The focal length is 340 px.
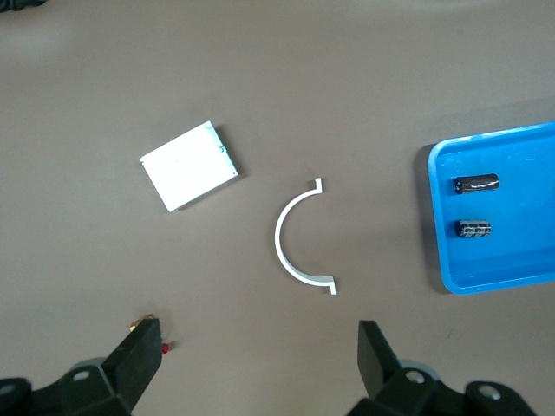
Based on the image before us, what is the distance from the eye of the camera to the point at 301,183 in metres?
0.581

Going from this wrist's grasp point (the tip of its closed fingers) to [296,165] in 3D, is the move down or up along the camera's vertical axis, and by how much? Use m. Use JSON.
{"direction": "up", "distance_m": 0.142}

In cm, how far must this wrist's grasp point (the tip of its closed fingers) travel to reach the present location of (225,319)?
46.8

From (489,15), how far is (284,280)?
0.564 meters

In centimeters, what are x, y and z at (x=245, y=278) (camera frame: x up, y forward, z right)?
(-11.9, 59.7, -6.1)

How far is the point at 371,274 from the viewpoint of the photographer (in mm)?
594

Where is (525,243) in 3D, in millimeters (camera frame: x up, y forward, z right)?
(-55, 585, 431)

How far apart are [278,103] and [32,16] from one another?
1.436 ft

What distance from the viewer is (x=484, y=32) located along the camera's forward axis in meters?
0.556

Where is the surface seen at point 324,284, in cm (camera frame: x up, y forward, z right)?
(-12.4, 57.1, 7.6)

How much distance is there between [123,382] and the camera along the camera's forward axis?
0.118m

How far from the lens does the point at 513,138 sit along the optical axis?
0.556 m

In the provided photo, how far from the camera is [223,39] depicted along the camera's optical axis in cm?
56.1

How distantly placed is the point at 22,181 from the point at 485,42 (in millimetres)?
829

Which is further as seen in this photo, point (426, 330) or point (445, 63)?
point (426, 330)

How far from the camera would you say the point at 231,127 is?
574mm

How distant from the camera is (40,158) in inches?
22.87

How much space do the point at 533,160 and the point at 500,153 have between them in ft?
0.191

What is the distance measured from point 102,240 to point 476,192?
660mm

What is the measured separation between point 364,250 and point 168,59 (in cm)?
46.9

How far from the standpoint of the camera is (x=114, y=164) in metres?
0.581

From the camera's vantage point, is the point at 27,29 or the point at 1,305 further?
the point at 1,305

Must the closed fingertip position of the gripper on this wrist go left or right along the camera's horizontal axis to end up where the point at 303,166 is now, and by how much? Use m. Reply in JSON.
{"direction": "right", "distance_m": 0.051}

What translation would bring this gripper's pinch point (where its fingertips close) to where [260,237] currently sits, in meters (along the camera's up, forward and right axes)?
(0.016, 0.426, -0.024)

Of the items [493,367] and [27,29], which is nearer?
[27,29]
